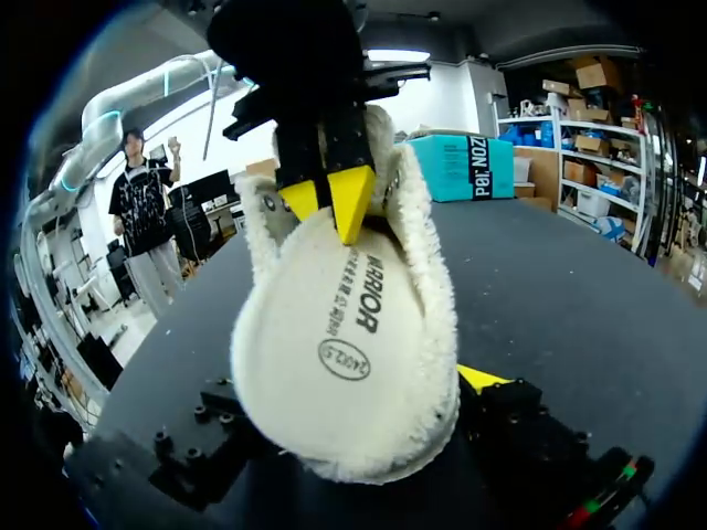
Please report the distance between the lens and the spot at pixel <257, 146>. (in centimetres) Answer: It's roughly 253.6 centimetres from the lens.
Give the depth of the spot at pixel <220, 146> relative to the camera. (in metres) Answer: It's roughly 2.386 metres from the lens.
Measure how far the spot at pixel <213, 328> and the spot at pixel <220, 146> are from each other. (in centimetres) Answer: 357.9 centimetres or so.
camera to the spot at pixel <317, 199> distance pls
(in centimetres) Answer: Maybe 10.6 centimetres.
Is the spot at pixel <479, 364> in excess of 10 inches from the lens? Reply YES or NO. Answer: NO
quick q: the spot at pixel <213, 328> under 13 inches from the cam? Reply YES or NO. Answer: YES
